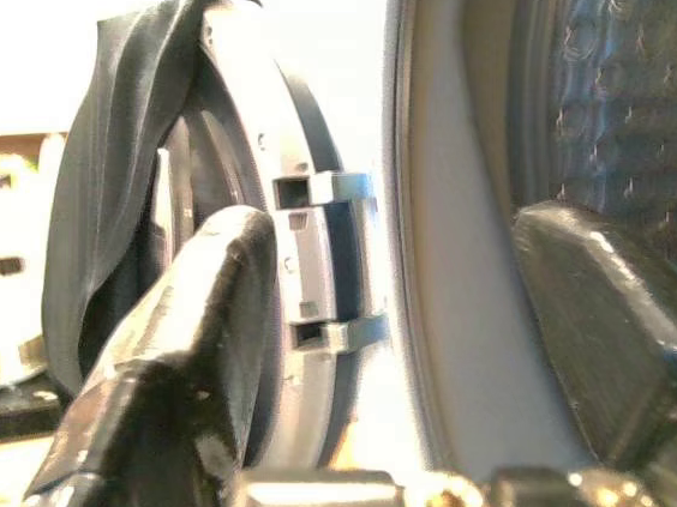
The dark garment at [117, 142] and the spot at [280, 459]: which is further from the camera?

That's the dark garment at [117, 142].

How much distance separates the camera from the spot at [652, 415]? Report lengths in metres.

Looks like 0.059 metres.

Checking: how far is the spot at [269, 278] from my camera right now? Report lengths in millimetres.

Around 88 millimetres.

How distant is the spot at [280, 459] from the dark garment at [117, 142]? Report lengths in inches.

That's roughly 9.2 inches.

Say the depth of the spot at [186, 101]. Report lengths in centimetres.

Approximately 32.6 centimetres.

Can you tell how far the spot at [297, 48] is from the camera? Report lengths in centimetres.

Around 27.8 centimetres.

